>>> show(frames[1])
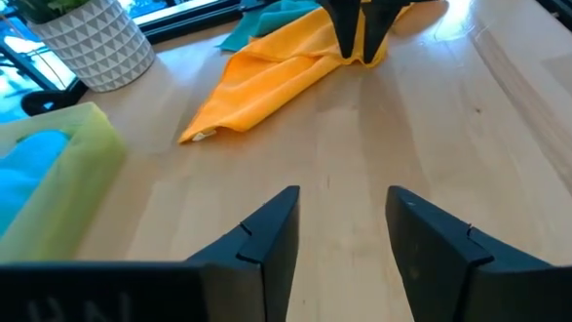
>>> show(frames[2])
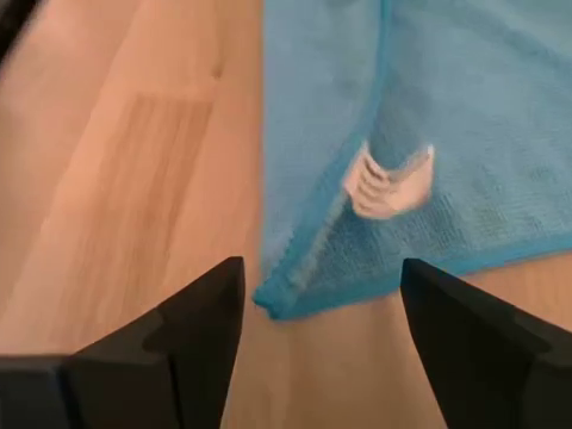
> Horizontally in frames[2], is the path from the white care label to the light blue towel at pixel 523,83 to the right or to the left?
right
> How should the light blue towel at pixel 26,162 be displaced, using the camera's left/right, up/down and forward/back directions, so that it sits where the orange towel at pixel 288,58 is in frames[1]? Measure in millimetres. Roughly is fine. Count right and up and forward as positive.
[+276, +134, +82]
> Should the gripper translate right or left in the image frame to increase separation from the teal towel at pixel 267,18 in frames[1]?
right
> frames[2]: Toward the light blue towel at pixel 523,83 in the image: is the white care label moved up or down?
up
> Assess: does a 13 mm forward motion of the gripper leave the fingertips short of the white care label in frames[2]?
Yes
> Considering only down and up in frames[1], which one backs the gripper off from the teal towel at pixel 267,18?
down
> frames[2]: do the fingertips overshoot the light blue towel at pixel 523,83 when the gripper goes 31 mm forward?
No
